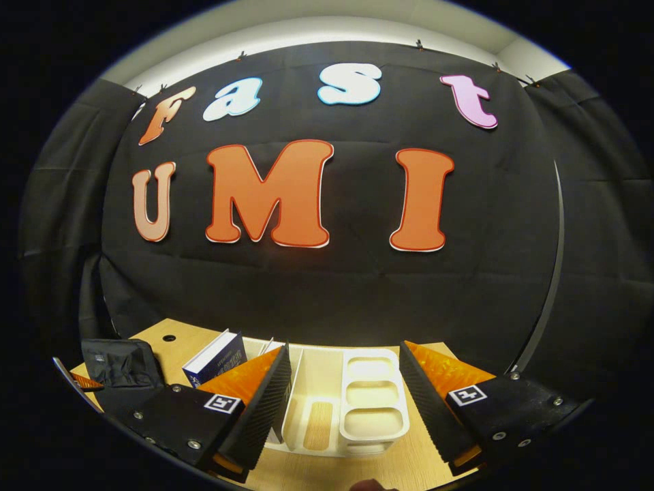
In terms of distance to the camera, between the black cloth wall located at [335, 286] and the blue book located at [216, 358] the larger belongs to the black cloth wall.
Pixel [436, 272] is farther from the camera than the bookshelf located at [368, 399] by 12 in.
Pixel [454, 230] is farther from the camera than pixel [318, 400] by 6 in.
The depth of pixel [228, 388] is 3 in.
